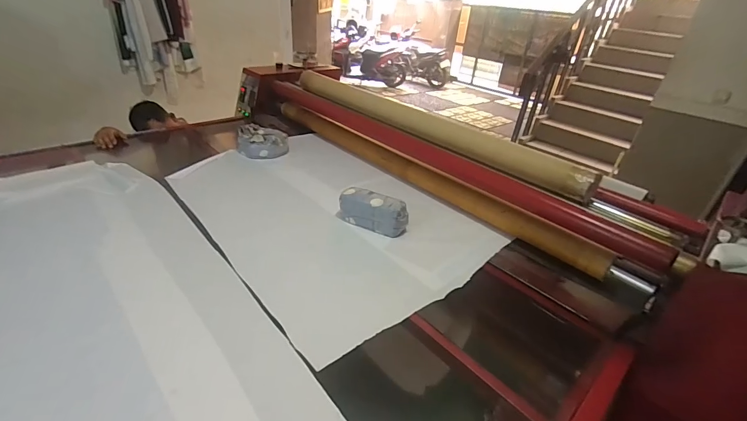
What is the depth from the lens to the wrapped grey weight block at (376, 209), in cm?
121.9
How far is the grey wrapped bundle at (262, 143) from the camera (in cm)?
170.9
